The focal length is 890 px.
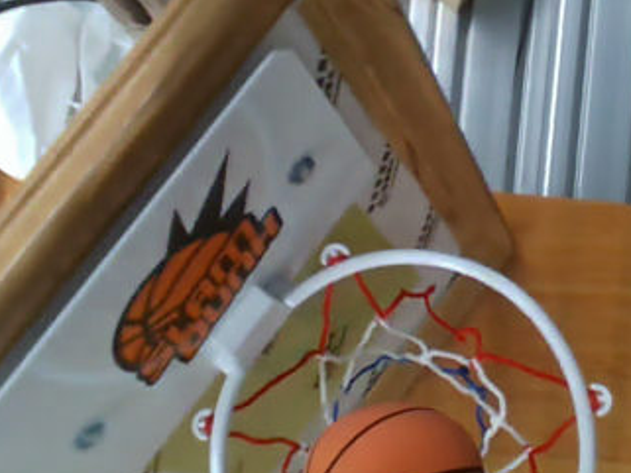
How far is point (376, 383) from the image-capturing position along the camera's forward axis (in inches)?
20.57

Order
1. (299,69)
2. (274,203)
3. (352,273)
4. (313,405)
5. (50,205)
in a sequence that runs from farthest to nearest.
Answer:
(313,405) > (352,273) > (274,203) > (299,69) > (50,205)

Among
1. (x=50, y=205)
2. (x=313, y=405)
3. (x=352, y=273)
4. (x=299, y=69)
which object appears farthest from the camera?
(x=313, y=405)

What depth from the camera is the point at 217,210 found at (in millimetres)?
287

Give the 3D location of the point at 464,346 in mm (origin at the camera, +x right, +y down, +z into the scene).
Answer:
(94, 69, 551)

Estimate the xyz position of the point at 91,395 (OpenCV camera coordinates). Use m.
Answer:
(-0.072, 0.051, 0.295)

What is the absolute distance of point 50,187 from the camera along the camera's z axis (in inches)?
9.57

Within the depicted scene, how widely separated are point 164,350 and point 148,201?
75mm

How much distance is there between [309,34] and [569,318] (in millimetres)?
332

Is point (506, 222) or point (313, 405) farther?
point (506, 222)

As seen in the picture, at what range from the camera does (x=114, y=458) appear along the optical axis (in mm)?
338

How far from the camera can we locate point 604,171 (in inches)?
22.08

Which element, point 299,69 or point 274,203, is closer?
point 299,69

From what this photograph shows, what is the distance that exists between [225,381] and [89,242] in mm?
134

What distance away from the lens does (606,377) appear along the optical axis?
0.55 metres

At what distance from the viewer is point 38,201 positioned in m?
0.24

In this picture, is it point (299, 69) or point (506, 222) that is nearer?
point (299, 69)

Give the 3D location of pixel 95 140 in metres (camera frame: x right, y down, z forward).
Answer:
(-0.058, -0.025, 0.243)

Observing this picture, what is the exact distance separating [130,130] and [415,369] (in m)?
0.34

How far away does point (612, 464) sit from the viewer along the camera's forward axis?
54.3 cm

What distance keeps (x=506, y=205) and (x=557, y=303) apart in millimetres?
71

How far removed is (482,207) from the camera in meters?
0.46

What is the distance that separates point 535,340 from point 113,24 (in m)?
0.32
